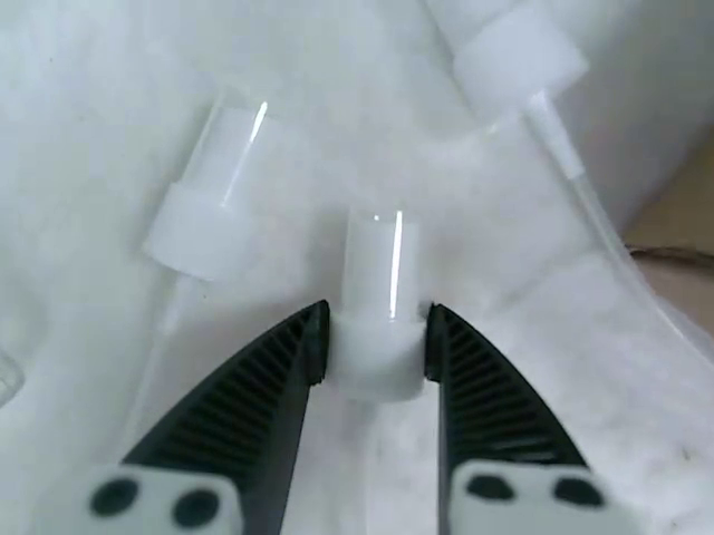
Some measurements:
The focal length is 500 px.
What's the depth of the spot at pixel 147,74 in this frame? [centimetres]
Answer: Looks like 13.8 cm.
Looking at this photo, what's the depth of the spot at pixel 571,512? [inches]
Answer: Maybe 2.9 in.
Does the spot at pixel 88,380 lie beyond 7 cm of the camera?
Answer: yes
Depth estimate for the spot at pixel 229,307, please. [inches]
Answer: Roughly 5.7 in from the viewpoint.
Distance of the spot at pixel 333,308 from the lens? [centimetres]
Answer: About 14.4 cm from the camera.
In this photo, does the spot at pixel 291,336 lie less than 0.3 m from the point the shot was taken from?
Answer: yes
